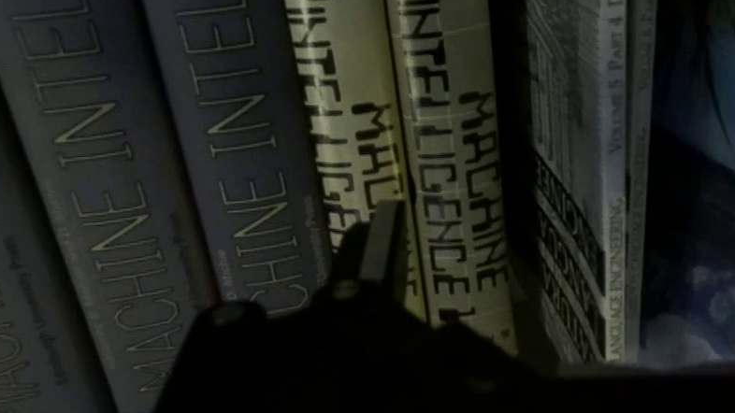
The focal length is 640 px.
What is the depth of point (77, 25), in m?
0.164
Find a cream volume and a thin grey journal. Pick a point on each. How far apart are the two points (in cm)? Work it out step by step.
Cream volume: at (442, 44), depth ≈ 18.2 cm
Thin grey journal: at (646, 70), depth ≈ 18.2 cm
Difference across the image ≈ 5.9 cm
Depth difference = 18.2 - 18.2 = 0.0 cm
Distance = √(difference across the image² + depth difference²) = √(5.9² + 0.0²) = 5.9 cm
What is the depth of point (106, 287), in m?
0.195
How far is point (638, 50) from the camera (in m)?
0.180
